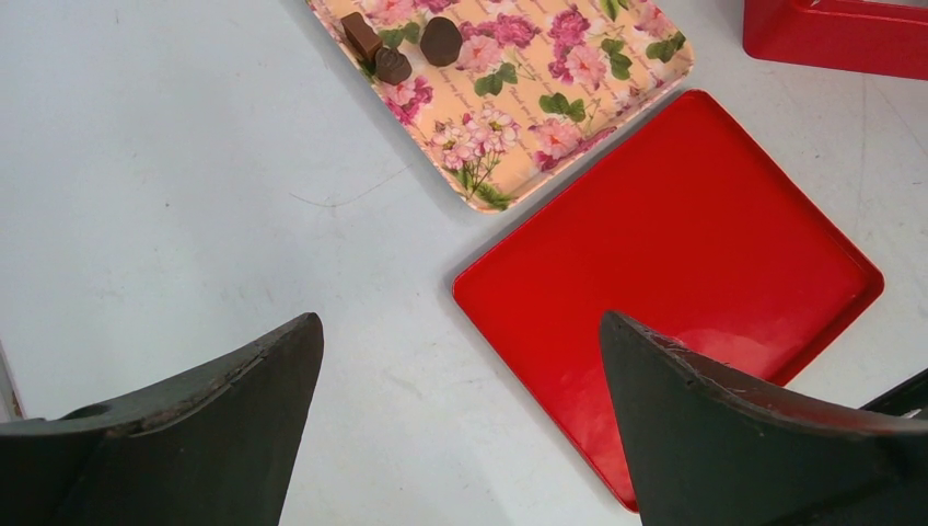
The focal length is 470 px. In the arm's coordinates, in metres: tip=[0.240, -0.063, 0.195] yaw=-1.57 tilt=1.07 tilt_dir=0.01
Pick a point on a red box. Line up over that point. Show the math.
Red box: pixel (855, 35)
Spot straight below the gripper: (467, 338)
Error right in the image: about 0.275 m
Error up in the image: about 0.208 m
Image right, in the arm's axes = (cos(yaw), sin(yaw)) = (cos(-1.57), sin(-1.57)) = (0.001, -1.000)
Image up, in the arm's axes = (-sin(yaw), cos(yaw)) = (1.000, 0.001)
Move = error right * image right + error up * image up = 0.275 * (0.001, -1.000) + 0.208 * (1.000, 0.001) = (0.208, -0.275) m
New position = tip + move = (0.240, -0.063) + (0.208, -0.275) = (0.448, -0.338) m
Length of the move = sqrt(0.208^2 + (-0.275)^2) = 0.345 m
Lined up to begin with (within 0.02 m)? 0.345 >= 0.02, so no
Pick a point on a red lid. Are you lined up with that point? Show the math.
Red lid: pixel (681, 240)
Spot straight below the gripper: (467, 338)
Error right in the image: about 0.157 m
Error up in the image: about 0.070 m
Image right, in the arm's axes = (cos(yaw), sin(yaw)) = (cos(-1.57), sin(-1.57)) = (0.001, -1.000)
Image up, in the arm's axes = (-sin(yaw), cos(yaw)) = (1.000, 0.001)
Move = error right * image right + error up * image up = 0.157 * (0.001, -1.000) + 0.070 * (1.000, 0.001) = (0.070, -0.157) m
New position = tip + move = (0.240, -0.063) + (0.070, -0.157) = (0.310, -0.220) m
Length of the move = sqrt(0.070^2 + (-0.157)^2) = 0.172 m
Lined up (within 0.02 m)? 0.172 >= 0.02, so no
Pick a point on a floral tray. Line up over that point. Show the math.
Floral tray: pixel (565, 65)
Spot straight below the gripper: (467, 338)
Error right in the image: about 0.077 m
Error up in the image: about 0.210 m
Image right, in the arm's axes = (cos(yaw), sin(yaw)) = (cos(-1.57), sin(-1.57)) = (0.001, -1.000)
Image up, in the arm's axes = (-sin(yaw), cos(yaw)) = (1.000, 0.001)
Move = error right * image right + error up * image up = 0.077 * (0.001, -1.000) + 0.210 * (1.000, 0.001) = (0.210, -0.077) m
New position = tip + move = (0.240, -0.063) + (0.210, -0.077) = (0.450, -0.140) m
Length of the move = sqrt(0.210^2 + (-0.077)^2) = 0.224 m
Lined up to begin with (within 0.02 m)? 0.224 >= 0.02, so no
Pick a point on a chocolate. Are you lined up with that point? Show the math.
Chocolate: pixel (442, 41)
Spot straight below the gripper: (467, 338)
Error right in the image: about -0.018 m
Error up in the image: about 0.216 m
Image right, in the arm's axes = (cos(yaw), sin(yaw)) = (cos(-1.57), sin(-1.57)) = (0.001, -1.000)
Image up, in the arm's axes = (-sin(yaw), cos(yaw)) = (1.000, 0.001)
Move = error right * image right + error up * image up = -0.018 * (0.001, -1.000) + 0.216 * (1.000, 0.001) = (0.216, 0.018) m
New position = tip + move = (0.240, -0.063) + (0.216, 0.018) = (0.456, -0.045) m
Length of the move = sqrt(0.216^2 + 0.018^2) = 0.217 m
Lined up (within 0.02 m)? 0.217 >= 0.02, so no
